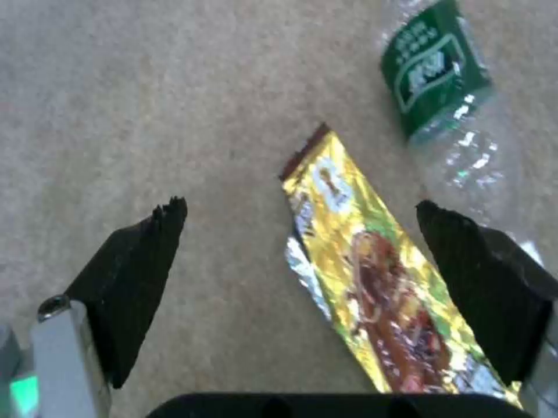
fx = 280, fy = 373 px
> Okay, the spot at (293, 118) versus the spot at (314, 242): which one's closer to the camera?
the spot at (314, 242)
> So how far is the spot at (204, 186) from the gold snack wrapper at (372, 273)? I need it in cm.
13.8cm
